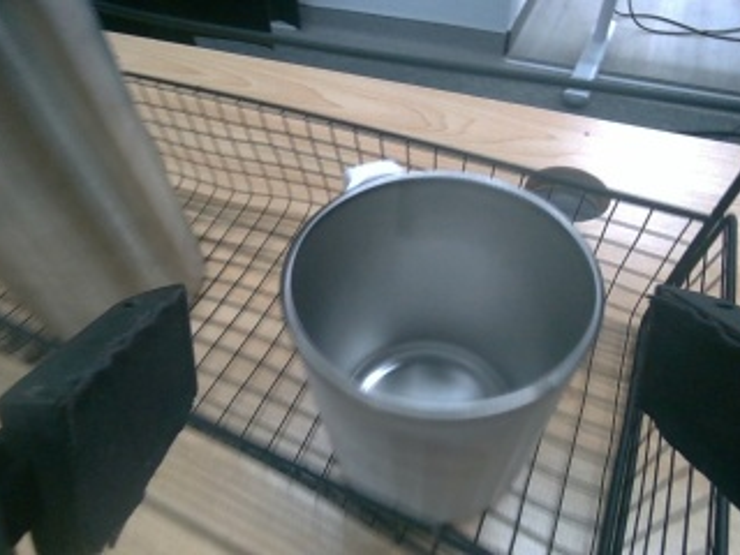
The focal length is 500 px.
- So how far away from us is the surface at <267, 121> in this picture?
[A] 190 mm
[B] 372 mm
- B
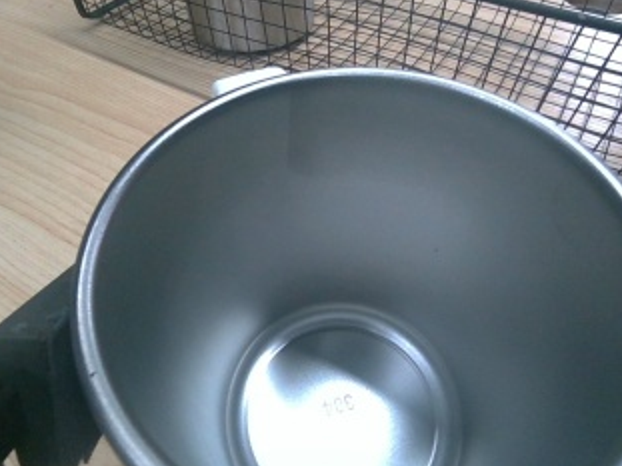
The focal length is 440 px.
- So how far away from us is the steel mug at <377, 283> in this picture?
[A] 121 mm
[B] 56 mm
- A
